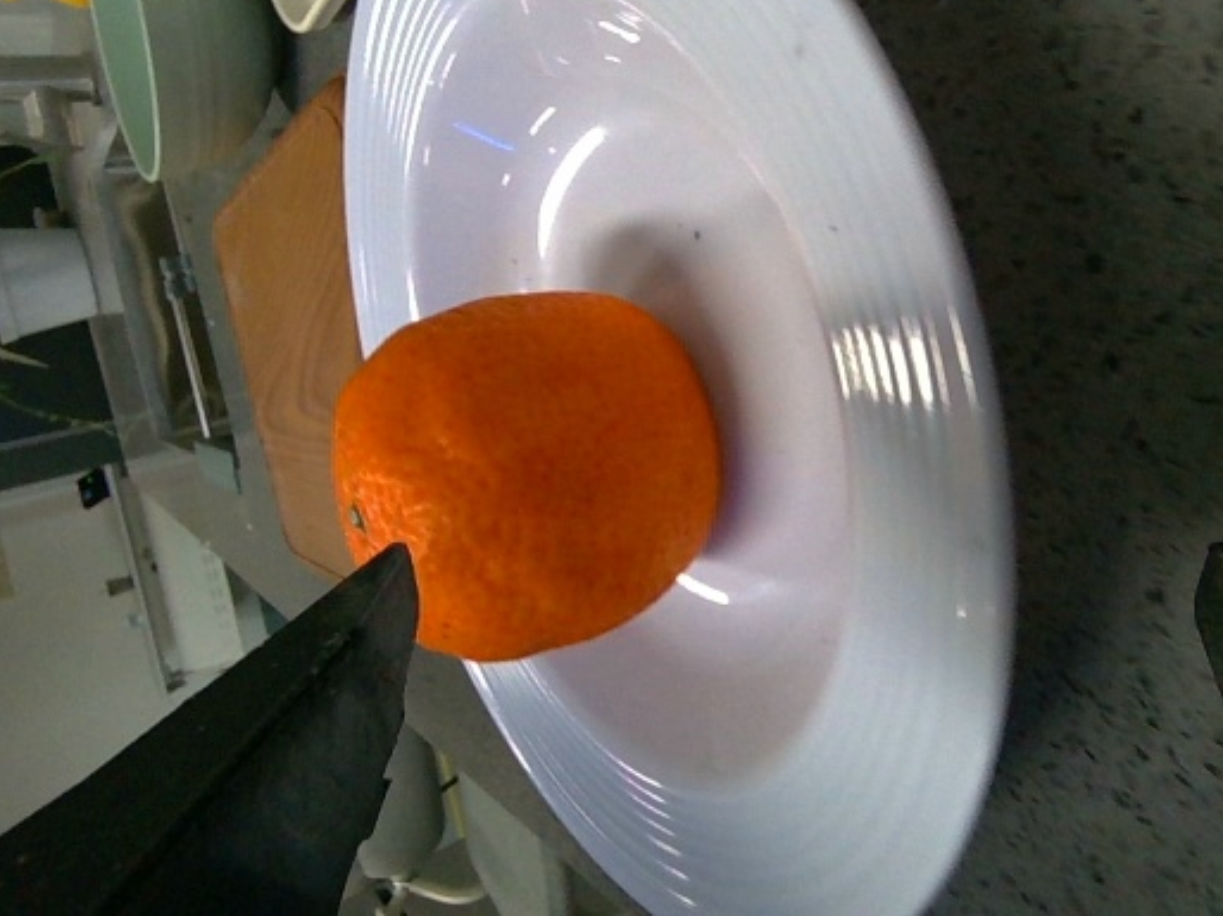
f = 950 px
Relative to the orange at [527, 438], is the plate at [622, 84] up or down in the image? up
In the robot's view, is the orange at [527, 438] wider than 10 cm? (Y/N) N.
